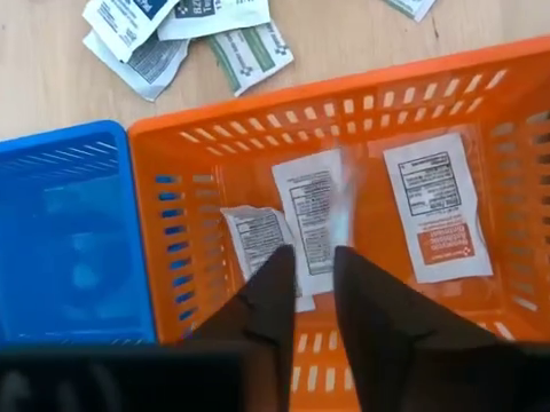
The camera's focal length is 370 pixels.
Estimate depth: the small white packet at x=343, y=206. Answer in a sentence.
From where the picture was taken, the small white packet at x=343, y=206 is about 16.9 cm away.
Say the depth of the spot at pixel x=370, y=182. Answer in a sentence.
In camera coordinates, the spot at pixel x=370, y=182 has a depth of 17.1 cm.
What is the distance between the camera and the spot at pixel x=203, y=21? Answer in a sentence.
The estimated depth of the spot at pixel x=203, y=21 from the camera is 18.1 cm.
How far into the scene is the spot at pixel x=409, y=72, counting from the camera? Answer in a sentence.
The range from the camera to the spot at pixel x=409, y=72 is 11.4 cm.
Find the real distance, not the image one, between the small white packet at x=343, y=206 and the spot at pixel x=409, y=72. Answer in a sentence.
Going straight from the small white packet at x=343, y=206 to the spot at pixel x=409, y=72 covers 6.9 cm.
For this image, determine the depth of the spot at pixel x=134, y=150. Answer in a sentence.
The distance between the lens and the spot at pixel x=134, y=150 is 13.6 cm.
